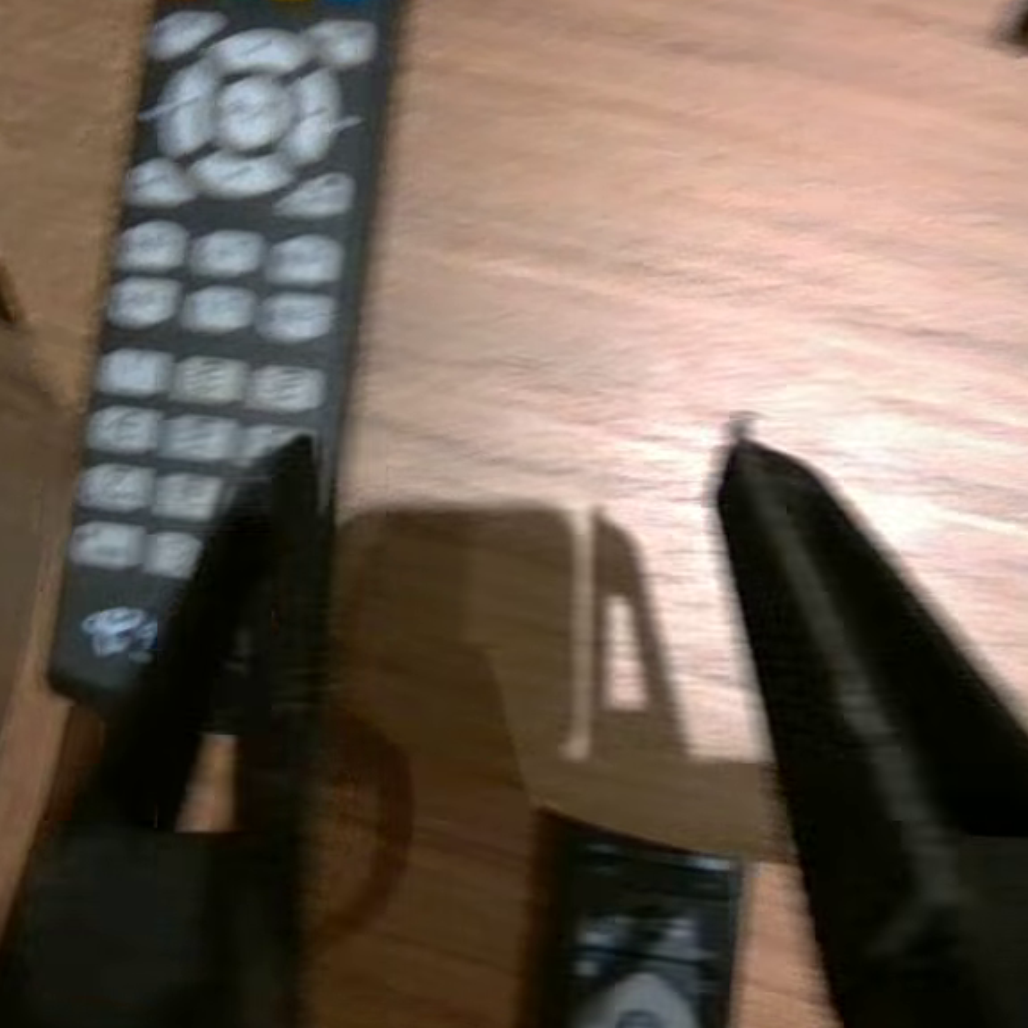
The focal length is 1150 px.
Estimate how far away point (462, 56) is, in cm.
23.1
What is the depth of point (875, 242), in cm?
21.5
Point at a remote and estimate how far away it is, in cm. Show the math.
Pixel: (222, 372)
Endpoints: (114, 257), (359, 294)
Size in the image = √((359 − 114)² + (294 − 257)²) = 248 px
True size ≈ 4.8 cm
Depth = focal length × true size / size in the image = 1150 × 4.8 / 248 = 22.3 cm
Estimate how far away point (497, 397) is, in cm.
22.4
